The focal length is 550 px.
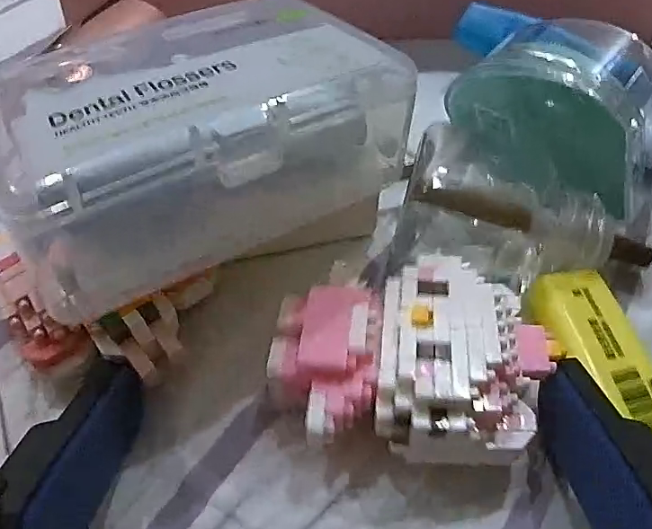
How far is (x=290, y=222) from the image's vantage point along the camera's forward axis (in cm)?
11.4

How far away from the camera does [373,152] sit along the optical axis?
121 millimetres

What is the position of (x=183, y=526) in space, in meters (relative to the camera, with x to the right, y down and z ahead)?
(-0.028, 0.052, 0.097)

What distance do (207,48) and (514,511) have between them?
11.7 cm

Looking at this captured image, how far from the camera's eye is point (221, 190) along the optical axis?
9.9 centimetres

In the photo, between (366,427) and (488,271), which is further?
(488,271)

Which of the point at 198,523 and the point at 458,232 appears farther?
the point at 458,232

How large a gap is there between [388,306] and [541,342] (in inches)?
1.27

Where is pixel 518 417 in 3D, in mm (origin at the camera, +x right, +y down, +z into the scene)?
(35, 29, 96)

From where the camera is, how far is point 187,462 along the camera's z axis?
0.106m

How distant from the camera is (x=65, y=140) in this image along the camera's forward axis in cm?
9.1

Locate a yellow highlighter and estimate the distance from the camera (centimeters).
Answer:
(619, 357), 11.0 centimeters

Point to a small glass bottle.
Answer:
(492, 197)

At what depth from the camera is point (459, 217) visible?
14.4 cm

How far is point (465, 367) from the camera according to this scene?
0.096 m

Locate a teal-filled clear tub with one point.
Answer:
(565, 107)

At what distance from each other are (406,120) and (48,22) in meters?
0.211

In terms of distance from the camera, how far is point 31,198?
0.276 feet

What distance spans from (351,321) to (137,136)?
5.3 cm

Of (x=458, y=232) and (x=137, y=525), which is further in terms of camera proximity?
(x=458, y=232)
